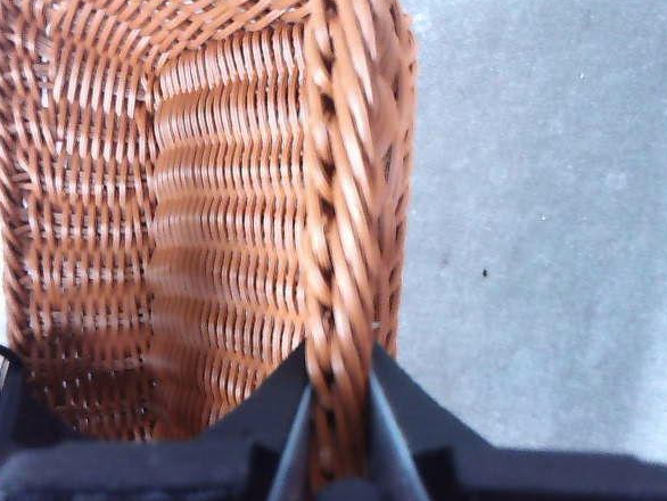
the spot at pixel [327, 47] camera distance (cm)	10.7
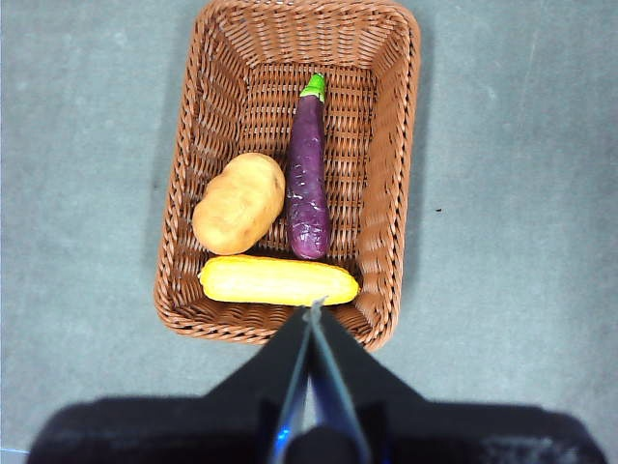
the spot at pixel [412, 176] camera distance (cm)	41.5
